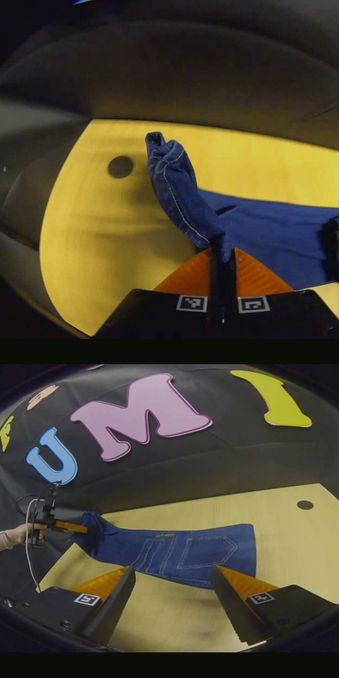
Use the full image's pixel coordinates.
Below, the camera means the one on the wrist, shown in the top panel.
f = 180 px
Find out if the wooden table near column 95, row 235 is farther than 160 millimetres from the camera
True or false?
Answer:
true
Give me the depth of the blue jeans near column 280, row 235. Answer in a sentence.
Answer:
In camera coordinates, the blue jeans near column 280, row 235 has a depth of 224 millimetres.
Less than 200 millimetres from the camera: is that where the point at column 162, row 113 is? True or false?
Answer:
false
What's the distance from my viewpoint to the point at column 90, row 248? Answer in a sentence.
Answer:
In this image, the depth of the point at column 90, row 248 is roughly 245 millimetres.
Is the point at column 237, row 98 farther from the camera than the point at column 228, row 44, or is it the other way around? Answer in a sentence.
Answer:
Between the point at column 237, row 98 and the point at column 228, row 44, the object deeper in the scene is the point at column 237, row 98.
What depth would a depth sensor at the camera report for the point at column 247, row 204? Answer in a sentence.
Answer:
The camera sees the point at column 247, row 204 at a depth of 266 millimetres.
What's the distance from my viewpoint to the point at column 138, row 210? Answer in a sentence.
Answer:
The point at column 138, row 210 has a depth from the camera of 283 millimetres.
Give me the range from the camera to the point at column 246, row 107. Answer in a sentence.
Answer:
The point at column 246, row 107 sits 271 millimetres from the camera.
